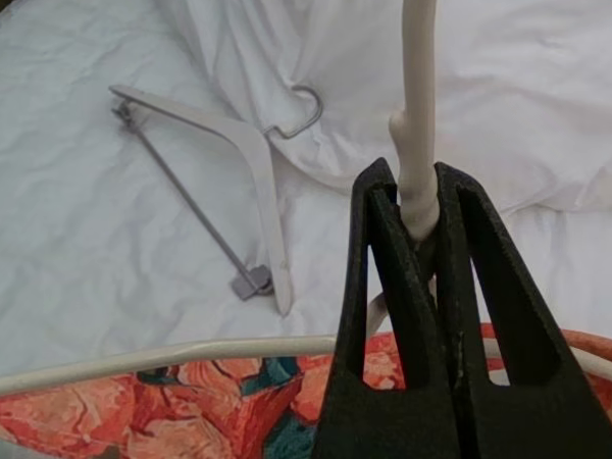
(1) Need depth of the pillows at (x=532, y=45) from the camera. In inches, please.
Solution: 32.6 in
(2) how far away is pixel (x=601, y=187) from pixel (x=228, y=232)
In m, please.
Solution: 0.534 m
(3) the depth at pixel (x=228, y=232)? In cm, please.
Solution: 91.8 cm
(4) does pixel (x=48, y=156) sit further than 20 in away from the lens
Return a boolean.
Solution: true
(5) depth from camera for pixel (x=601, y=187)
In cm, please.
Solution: 91.4 cm
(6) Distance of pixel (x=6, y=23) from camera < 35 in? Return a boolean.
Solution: false
